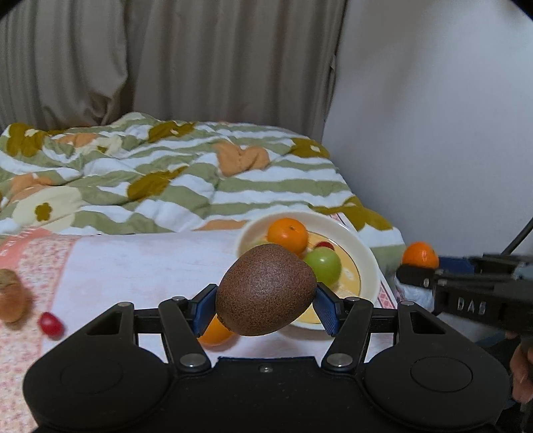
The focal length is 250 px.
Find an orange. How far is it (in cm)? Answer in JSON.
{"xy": [289, 233], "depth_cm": 32.7}
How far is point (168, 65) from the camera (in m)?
1.017
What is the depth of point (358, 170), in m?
1.056
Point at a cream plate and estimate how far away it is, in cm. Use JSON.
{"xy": [322, 227], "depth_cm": 39.0}
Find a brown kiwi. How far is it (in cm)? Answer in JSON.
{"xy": [265, 290], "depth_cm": 12.4}
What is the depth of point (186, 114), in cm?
125.1
